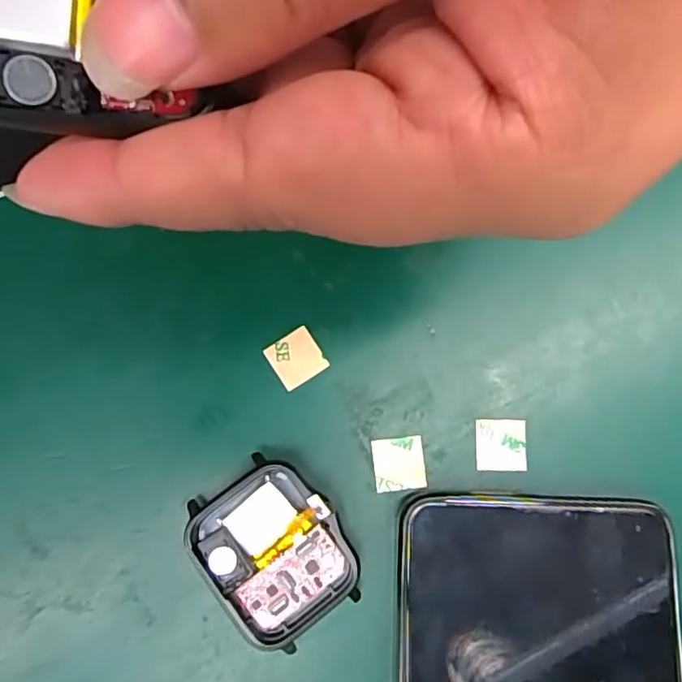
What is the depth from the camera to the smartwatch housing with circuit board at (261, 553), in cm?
16.2
